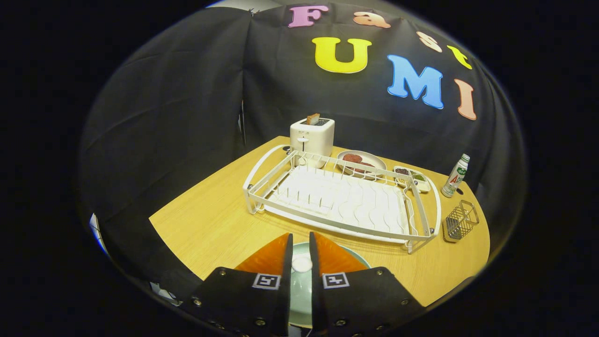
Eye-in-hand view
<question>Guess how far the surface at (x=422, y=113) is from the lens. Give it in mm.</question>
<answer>562 mm</answer>
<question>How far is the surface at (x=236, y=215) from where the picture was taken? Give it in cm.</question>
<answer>31.6 cm</answer>
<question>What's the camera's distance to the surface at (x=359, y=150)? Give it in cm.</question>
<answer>78.2 cm</answer>
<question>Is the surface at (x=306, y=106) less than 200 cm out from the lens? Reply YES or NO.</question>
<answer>YES</answer>
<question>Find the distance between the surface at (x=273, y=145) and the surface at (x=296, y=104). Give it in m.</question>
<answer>0.294 m</answer>
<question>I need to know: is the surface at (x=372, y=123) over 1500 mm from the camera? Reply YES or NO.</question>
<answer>NO</answer>
